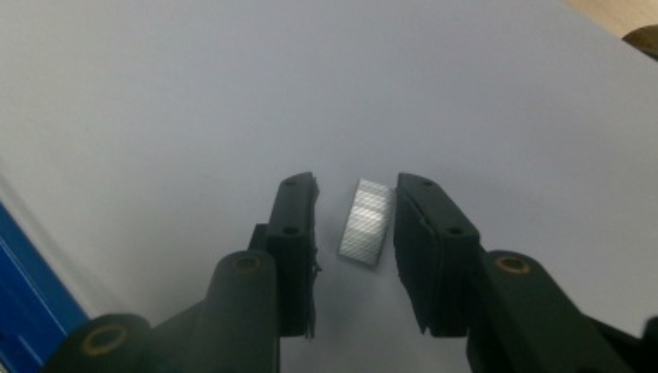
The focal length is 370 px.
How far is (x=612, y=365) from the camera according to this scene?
4.6 cm

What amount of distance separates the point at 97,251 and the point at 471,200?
123mm

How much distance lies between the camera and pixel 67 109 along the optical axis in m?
0.13

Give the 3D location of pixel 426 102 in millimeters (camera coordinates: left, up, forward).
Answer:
(-34, 29, 128)

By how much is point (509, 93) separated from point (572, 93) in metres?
0.02

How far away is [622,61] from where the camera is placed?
130 millimetres

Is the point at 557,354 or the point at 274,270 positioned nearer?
the point at 557,354

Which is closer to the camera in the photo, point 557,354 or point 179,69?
point 557,354

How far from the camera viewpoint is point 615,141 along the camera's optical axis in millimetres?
124

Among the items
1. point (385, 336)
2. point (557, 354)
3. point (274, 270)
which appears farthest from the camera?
point (385, 336)

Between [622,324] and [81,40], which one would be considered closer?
[622,324]

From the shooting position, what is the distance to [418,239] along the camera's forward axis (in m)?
0.08

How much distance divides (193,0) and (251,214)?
8.6cm

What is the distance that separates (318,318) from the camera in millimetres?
114

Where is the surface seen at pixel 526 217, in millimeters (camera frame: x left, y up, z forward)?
(-63, -10, 119)

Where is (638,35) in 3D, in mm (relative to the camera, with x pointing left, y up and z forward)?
(-130, 63, 157)

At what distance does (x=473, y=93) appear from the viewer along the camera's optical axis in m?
0.13

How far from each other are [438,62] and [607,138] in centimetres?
6.1

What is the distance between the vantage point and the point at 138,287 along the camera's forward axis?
0.12 meters

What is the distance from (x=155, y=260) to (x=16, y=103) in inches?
3.16

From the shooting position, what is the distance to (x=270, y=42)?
0.14 metres

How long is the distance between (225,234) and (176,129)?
1.63 inches

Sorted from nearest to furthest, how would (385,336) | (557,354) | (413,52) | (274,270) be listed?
(557,354) < (274,270) < (385,336) < (413,52)
